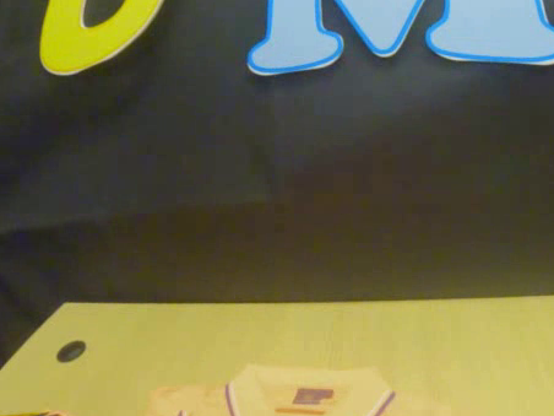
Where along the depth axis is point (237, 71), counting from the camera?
Around 0.447 m.
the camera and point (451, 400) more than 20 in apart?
No.
